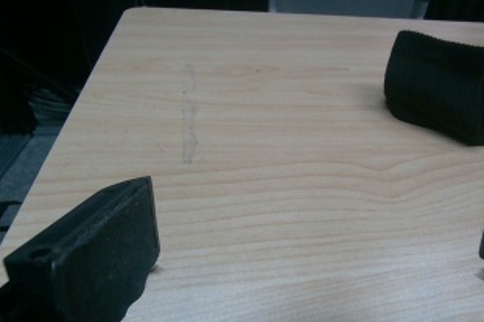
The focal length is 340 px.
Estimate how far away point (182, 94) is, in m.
0.273
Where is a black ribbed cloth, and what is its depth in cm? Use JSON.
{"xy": [447, 97], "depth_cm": 24.6}
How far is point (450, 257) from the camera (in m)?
0.170
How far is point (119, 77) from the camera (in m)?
0.287
